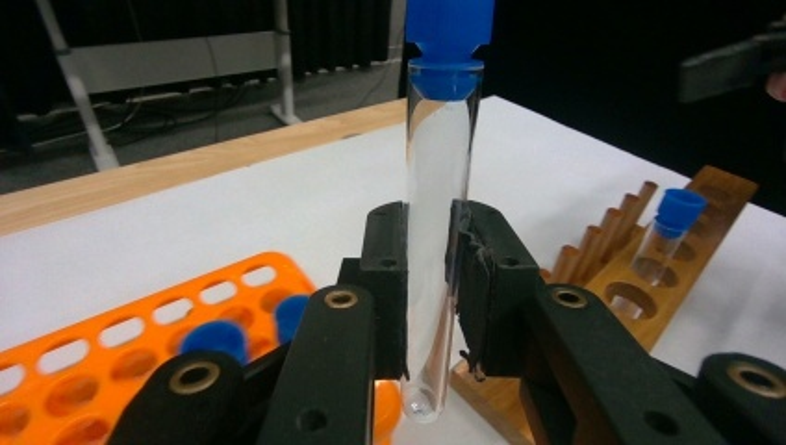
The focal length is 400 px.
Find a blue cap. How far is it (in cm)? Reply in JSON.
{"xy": [683, 204], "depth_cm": 17.5}
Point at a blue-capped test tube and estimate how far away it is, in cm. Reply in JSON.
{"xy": [449, 23], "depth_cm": 6.5}
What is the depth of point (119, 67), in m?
1.40
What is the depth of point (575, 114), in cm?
100.8
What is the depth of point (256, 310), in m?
0.20
